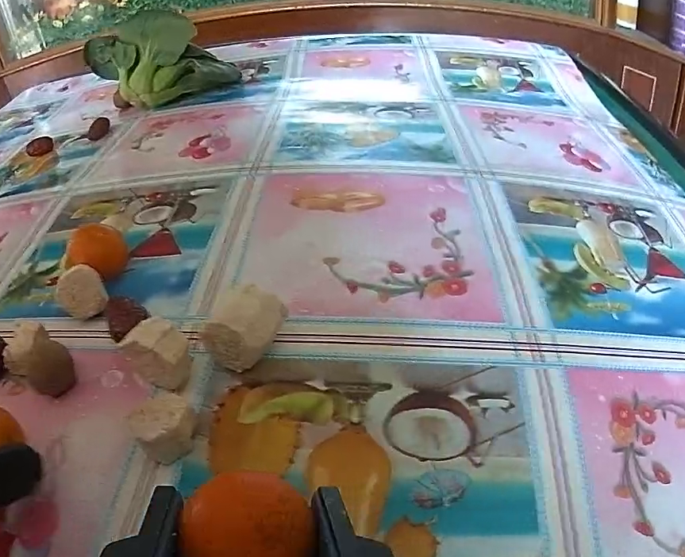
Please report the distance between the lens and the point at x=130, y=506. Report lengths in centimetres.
13.8 cm
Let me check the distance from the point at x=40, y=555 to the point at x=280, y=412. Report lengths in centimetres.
10.1 cm
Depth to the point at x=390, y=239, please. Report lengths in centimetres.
25.1 cm
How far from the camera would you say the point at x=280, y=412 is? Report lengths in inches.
6.7 in
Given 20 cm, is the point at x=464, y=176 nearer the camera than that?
no
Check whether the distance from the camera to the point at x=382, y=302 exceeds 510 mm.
no
